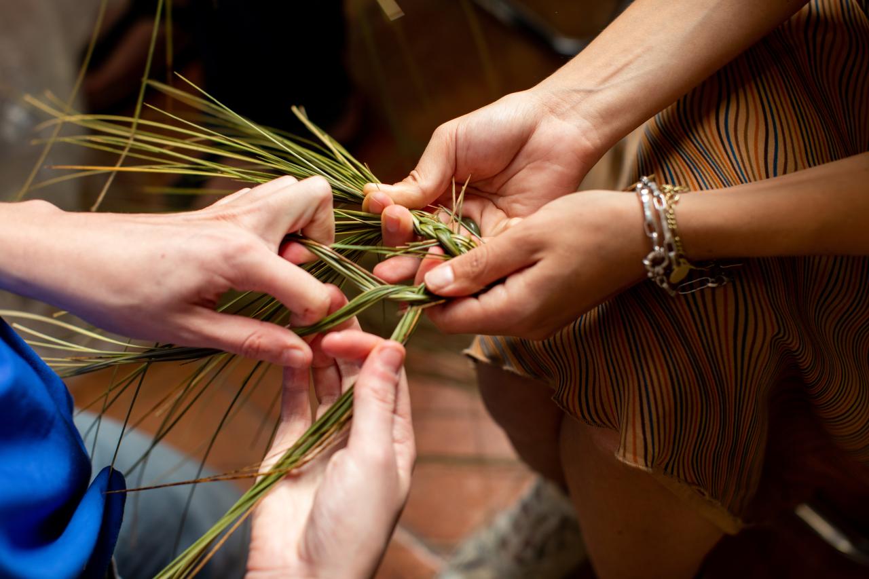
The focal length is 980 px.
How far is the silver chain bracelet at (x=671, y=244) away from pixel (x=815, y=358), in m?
Around 0.14 m, point to point.

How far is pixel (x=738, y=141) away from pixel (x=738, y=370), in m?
Around 0.16 m, point to point.

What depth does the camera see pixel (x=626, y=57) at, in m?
About 0.72 m.

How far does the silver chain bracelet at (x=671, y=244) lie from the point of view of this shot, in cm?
Estimated at 63 cm.

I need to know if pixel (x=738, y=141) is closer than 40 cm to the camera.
no

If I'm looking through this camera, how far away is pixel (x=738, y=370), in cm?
Estimated at 65 cm.

